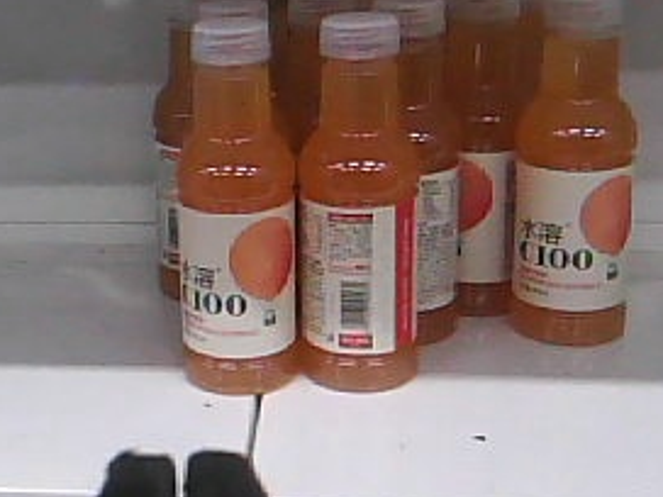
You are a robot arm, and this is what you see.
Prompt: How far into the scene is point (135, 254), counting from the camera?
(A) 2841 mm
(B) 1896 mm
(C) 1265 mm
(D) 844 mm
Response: D

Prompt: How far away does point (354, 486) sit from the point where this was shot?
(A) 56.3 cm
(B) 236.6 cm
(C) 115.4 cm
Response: A

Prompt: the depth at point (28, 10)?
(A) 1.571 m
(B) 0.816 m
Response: B

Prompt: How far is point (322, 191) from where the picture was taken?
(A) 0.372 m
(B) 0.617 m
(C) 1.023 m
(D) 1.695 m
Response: B

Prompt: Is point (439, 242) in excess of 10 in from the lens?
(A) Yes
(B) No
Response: A

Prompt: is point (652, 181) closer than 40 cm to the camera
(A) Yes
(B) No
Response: B

